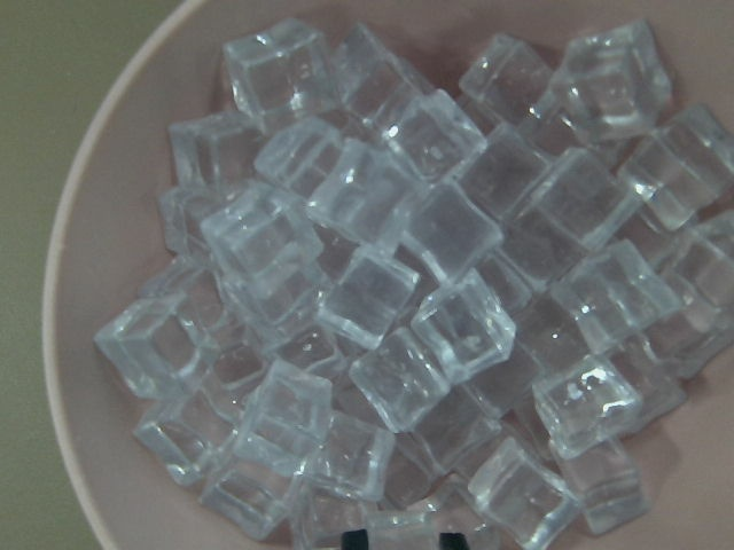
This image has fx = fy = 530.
the ice located at <279, 68> width: 2.8 centimeters
the ice located at <279, 68> range from camera: 14.8 centimeters
